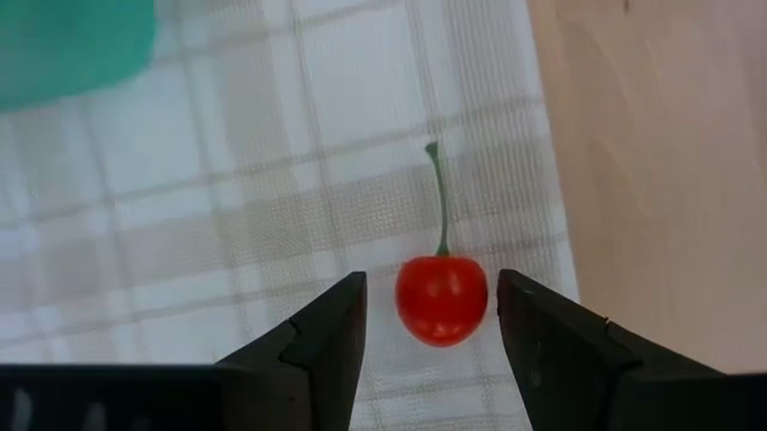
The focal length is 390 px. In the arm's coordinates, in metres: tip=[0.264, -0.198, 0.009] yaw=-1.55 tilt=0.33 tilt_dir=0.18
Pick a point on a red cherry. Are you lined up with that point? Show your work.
Red cherry: pixel (442, 297)
Where the gripper would land: (422, 287)
Error right in the image ≈ 0.004 m
Error up in the image ≈ -0.001 m
Image right, in the arm's axes = (cos(yaw), sin(yaw)) = (cos(-1.55), sin(-1.55)) = (0.021, -1.000)
Image up, in the arm's axes = (-sin(yaw), cos(yaw)) = (1.000, 0.021)
Move = error right * image right + error up * image up = 0.004 * (0.021, -1.000) + (-0.001) * (1.000, 0.021) = (-0.001, -0.004) m
Target = tip + move = (0.264, -0.198) + (-0.001, -0.004) = (0.263, -0.202) m
Distance to move = sqrt((-0.001)^2 + (-0.004)^2) = 0.004 m
Lined up (within 0.02 m)? 0.004 < 0.02, so yes
